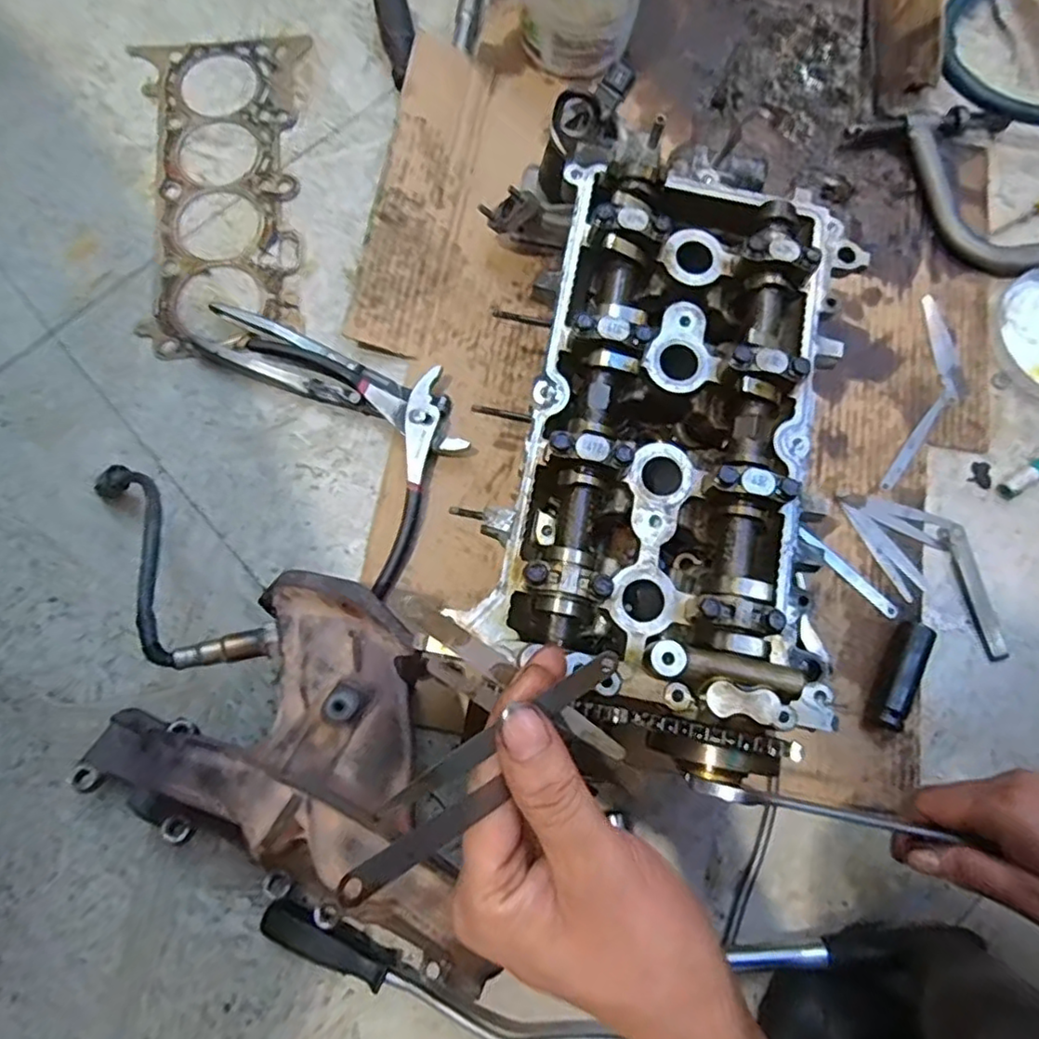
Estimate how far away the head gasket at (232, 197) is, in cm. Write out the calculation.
Edges: (181, 44), (202, 355)
Physical size: about 27.8 cm
Apparent size = sqrt((202 - 181)^2 + (355 - 44)^2) = 312 px
Focal length: about 650 px
Distance = focal length * physical size / apparent size = 650 * 27.8 / 312 = 57.9 cm
